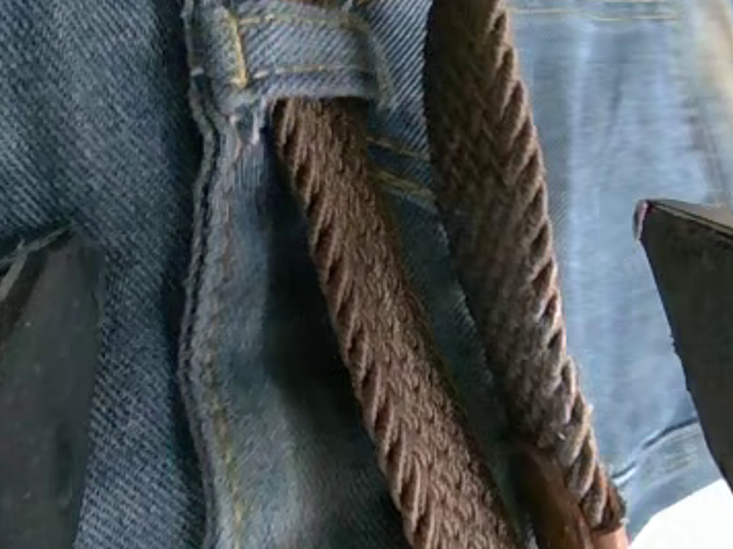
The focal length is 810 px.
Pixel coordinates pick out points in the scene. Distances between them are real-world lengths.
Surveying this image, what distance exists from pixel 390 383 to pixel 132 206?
1.57 inches

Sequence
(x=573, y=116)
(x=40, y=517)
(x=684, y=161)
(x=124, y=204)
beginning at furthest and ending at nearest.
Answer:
(x=684, y=161) → (x=573, y=116) → (x=124, y=204) → (x=40, y=517)

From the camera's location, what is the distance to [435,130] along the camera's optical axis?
0.376 feet

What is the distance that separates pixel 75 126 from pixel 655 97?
24.3 centimetres

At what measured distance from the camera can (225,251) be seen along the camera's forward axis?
102mm

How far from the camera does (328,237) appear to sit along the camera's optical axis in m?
0.107

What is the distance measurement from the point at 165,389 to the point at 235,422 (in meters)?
0.010

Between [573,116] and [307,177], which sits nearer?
[307,177]

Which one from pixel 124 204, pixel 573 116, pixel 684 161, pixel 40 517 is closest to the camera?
pixel 40 517

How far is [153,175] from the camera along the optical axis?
0.098m

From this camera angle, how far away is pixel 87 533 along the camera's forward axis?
94mm

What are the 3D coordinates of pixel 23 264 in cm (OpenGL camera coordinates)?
(-3.4, 0.1, -7.7)

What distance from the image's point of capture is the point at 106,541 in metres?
0.096

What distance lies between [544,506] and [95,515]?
0.206ft

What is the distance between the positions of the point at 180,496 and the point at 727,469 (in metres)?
0.063

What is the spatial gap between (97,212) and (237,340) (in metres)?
0.024

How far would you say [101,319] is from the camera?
0.311ft

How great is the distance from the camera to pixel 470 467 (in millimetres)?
116

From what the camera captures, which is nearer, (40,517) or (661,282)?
(40,517)

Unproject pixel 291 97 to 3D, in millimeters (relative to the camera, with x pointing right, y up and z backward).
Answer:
(-10, 23, -103)

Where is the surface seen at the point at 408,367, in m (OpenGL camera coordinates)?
(0.005, -0.012, -0.111)

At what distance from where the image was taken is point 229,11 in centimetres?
9.7

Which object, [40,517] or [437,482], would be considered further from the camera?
[437,482]
